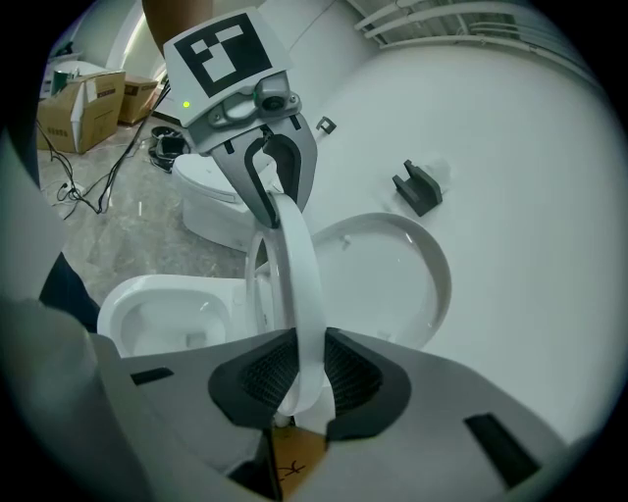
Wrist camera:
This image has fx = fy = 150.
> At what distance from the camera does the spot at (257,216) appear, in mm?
143 millimetres
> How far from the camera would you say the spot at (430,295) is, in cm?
23.4 centimetres
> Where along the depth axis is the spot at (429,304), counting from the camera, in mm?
230 millimetres
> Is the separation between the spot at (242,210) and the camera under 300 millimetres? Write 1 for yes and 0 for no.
0
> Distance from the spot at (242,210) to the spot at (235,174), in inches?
30.6 inches
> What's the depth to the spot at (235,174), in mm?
112 millimetres
